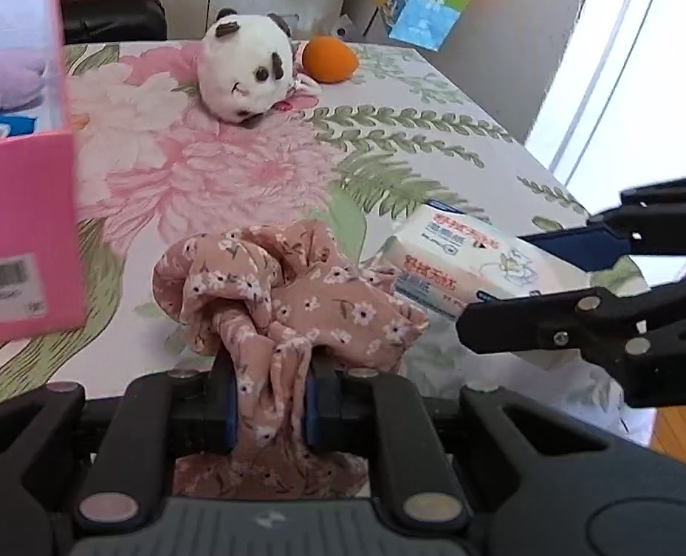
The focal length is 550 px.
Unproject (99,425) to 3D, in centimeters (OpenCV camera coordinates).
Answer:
(-4.0, 2.6, 8.4)

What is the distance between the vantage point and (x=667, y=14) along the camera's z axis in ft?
2.36

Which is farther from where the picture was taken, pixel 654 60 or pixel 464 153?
pixel 654 60

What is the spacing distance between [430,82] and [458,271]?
378 millimetres

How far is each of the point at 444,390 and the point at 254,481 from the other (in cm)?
17.0

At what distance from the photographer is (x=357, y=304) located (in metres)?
0.14

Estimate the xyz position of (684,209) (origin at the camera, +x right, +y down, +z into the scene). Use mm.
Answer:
(138, -23, 189)

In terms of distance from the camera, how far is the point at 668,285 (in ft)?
0.48

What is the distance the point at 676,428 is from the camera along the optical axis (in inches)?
45.33

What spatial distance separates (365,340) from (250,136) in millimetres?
280

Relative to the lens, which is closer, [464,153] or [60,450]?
[60,450]

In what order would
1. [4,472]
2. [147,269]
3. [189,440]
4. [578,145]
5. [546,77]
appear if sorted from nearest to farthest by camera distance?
[4,472] < [189,440] < [147,269] < [546,77] < [578,145]

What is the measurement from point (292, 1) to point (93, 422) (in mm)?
1258

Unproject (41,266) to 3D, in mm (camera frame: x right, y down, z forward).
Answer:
(-117, -3, 194)

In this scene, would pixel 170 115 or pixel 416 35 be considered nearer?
pixel 170 115

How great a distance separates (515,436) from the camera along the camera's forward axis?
8.1 centimetres

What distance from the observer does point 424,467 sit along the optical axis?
0.245 ft

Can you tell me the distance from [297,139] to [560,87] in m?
0.57

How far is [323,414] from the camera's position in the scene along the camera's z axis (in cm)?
10.2

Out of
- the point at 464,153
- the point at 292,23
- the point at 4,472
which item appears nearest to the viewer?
the point at 4,472

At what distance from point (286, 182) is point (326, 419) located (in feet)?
0.88

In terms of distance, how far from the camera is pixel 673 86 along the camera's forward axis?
33.32 inches

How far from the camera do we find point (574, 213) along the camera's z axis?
421mm
